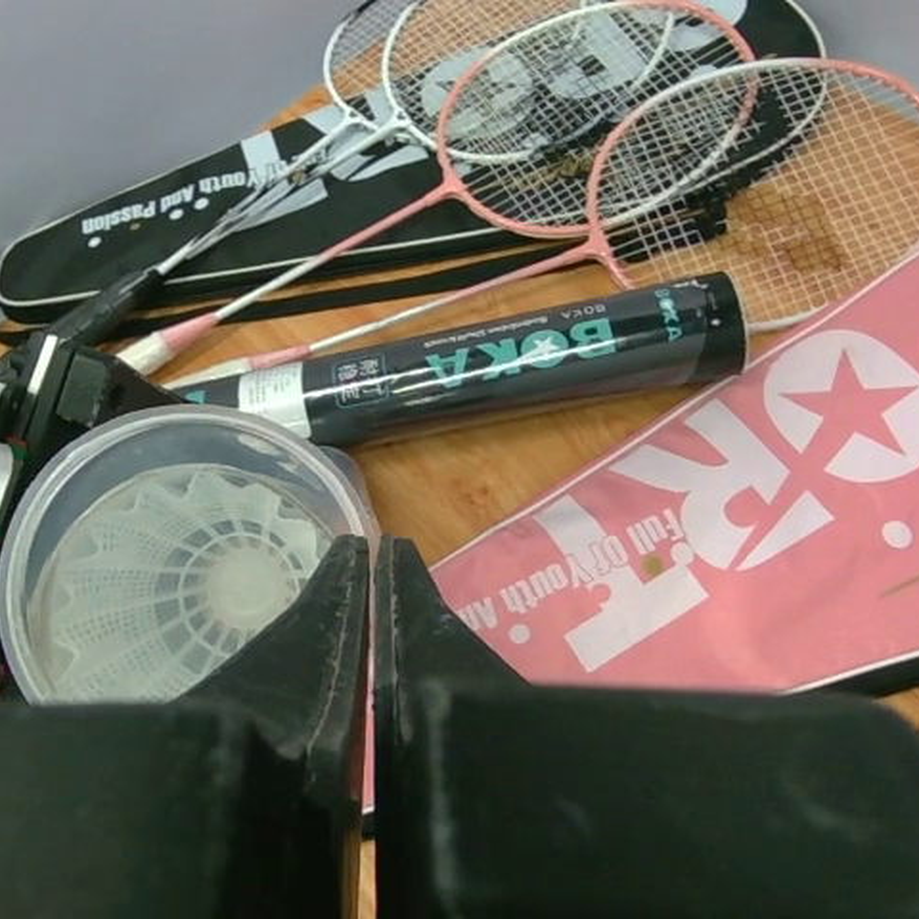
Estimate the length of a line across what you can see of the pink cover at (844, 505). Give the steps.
Real size ≈ 21.0 cm
Endpoints: (796, 331), (889, 663)
Size in pixels = √((889 − 796)² + (663 − 331)²) = 345 px
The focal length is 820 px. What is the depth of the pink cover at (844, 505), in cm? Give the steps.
Depth = focal length × real size / size in pixels = 820 × 21.0 / 345 = 49.9 cm
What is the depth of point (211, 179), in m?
0.710
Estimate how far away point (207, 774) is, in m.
0.033
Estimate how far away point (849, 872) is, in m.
0.030
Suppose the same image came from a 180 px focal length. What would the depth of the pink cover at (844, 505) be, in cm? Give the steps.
Depth = focal length × real size / size in pixels = 180 × 21.0 / 345 = 11.0 cm
